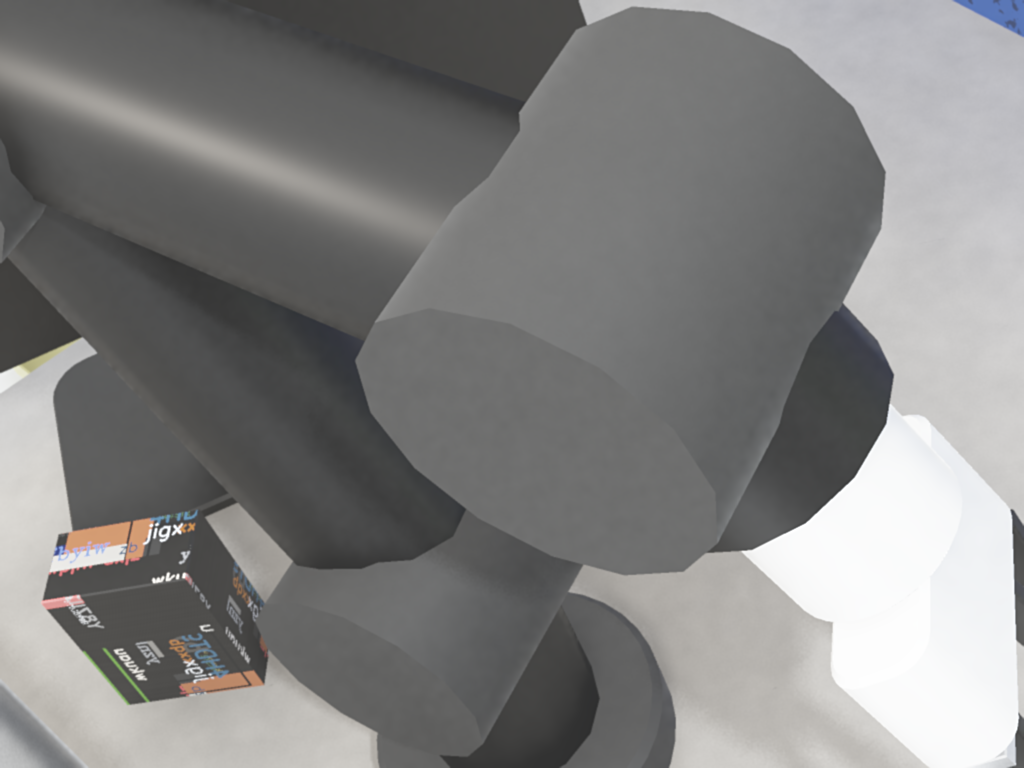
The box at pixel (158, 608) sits 36 inches from the camera.
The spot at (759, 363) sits 18 inches from the camera.
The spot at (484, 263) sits 18 inches from the camera.
